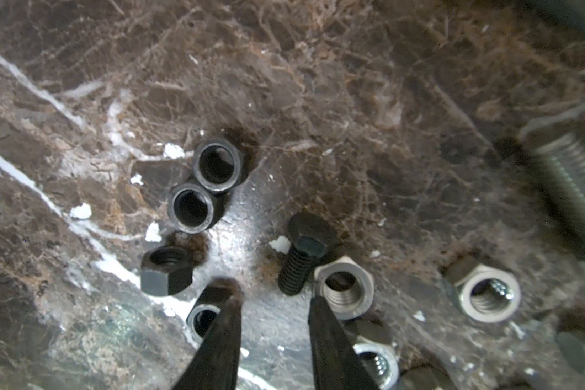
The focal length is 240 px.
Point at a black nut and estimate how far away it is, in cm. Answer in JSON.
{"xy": [165, 263], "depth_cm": 10.3}
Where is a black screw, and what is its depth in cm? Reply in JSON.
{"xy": [312, 235], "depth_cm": 8.9}
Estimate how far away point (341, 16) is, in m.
0.093
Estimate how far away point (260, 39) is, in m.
0.098
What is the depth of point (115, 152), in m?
0.113
